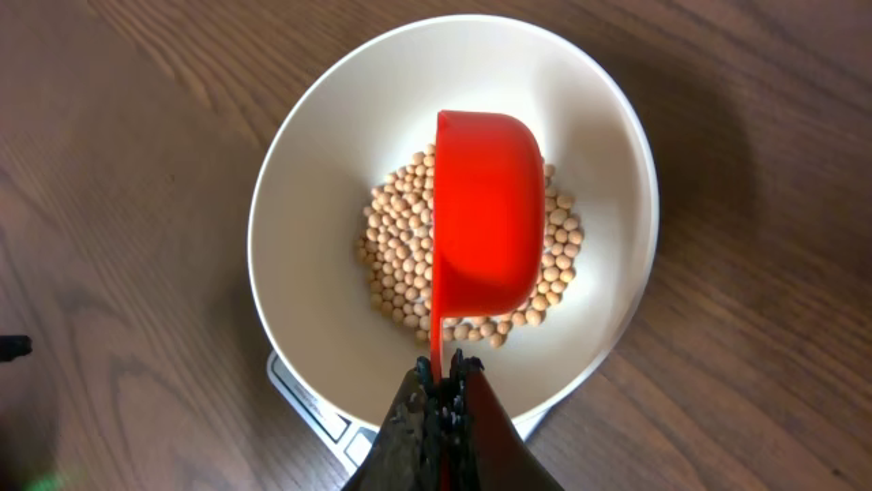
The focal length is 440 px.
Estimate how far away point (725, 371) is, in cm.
21.3
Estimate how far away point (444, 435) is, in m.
0.071
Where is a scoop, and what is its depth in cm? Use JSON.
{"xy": [488, 192], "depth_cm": 10.1}
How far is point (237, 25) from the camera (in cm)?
38.0
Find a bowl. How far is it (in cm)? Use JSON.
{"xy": [485, 63], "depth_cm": 19.3}
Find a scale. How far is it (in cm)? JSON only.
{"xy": [349, 438], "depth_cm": 25.9}
